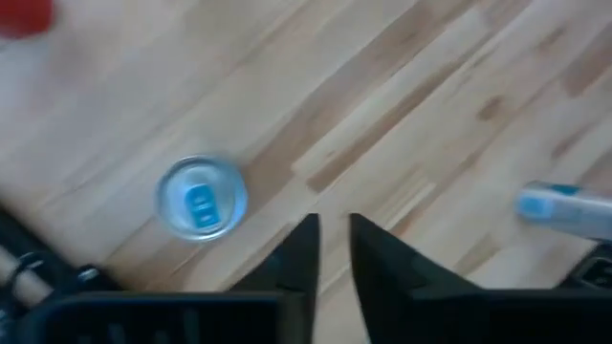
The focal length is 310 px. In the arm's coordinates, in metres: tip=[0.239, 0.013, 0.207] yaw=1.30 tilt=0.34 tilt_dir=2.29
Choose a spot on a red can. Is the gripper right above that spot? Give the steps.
Red can: at (26, 14)
Spot straight below the gripper: (278, 179)
Offset right in the picture ≈ -0.205 m
Offset up in the picture ≈ 0.138 m
Picture right, in the arm's axes = (cos(yaw), sin(yaw)) = (cos(1.30), sin(1.30)) = (0.267, 0.964)
Picture up, in the arm's axes = (-sin(yaw), cos(yaw)) = (-0.964, 0.267)
Move = offset right × picture right + offset up × picture up = -0.205 × (0.267, 0.964) + 0.138 × (-0.964, 0.267) = (-0.188, -0.161) m
New position = tip + move = (0.239, 0.013) + (-0.188, -0.161) = (0.051, -0.148) m
Length of the move = √((-0.188)² + (-0.161)²) = 0.248 m
Lined up (within 0.02 m)? 0.248 ≥ 0.02, so no
